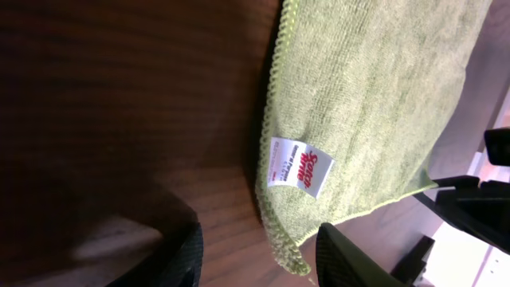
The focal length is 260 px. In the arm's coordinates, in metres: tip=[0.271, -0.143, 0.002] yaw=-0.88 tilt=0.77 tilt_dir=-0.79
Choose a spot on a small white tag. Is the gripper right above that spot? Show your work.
Small white tag: at (300, 163)
Spot straight below the gripper: (225, 214)
Gap right in the image ≈ 0.038 m
Gap up in the image ≈ 0.014 m
Image right, in the arm's axes = (cos(yaw), sin(yaw)) = (cos(-0.88), sin(-0.88)) = (0.637, -0.771)
Image up, in the arm's axes = (-sin(yaw), cos(yaw)) = (0.771, 0.637)
Move = gap right · image right + gap up · image up = 0.038 · (0.637, -0.771) + 0.014 · (0.771, 0.637) = (0.035, -0.020) m
New position = tip + move = (0.271, -0.143) + (0.035, -0.020) = (0.306, -0.163) m
Length of the move = √(0.035² + (-0.020)²) = 0.040 m
Lined up (within 0.02 m)? 0.040 ≥ 0.02, so no
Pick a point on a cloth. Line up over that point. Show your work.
Cloth: at (370, 58)
Spot straight below the gripper: (225, 214)
Gap right in the image ≈ 0.098 m
Gap up in the image ≈ 0.057 m
Image right, in the arm's axes = (cos(yaw), sin(yaw)) = (cos(-0.88), sin(-0.88)) = (0.637, -0.771)
Image up, in the arm's axes = (-sin(yaw), cos(yaw)) = (0.771, 0.637)
Move = gap right · image right + gap up · image up = 0.098 · (0.637, -0.771) + 0.057 · (0.771, 0.637) = (0.106, -0.039) m
New position = tip + move = (0.271, -0.143) + (0.106, -0.039) = (0.377, -0.182) m
Length of the move = √(0.106² + (-0.039)²) = 0.113 m
Already lined up (within 0.02 m)? 0.113 ≥ 0.02, so no
